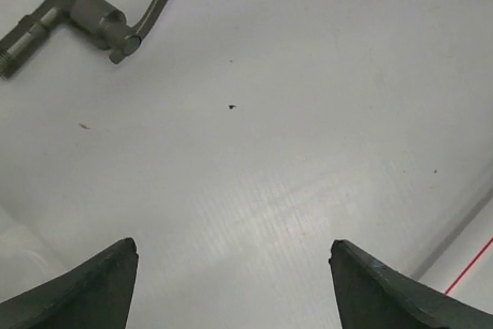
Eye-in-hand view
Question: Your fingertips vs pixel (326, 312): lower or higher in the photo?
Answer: In the photo, the fingertips appear higher than pixel (326, 312).

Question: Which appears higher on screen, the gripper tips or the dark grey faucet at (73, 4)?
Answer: In the image, the dark grey faucet at (73, 4) appears higher than the gripper tips.

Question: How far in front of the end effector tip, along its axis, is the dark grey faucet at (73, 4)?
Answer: The dark grey faucet at (73, 4): 0.198 m.

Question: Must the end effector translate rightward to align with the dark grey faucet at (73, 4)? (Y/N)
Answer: N

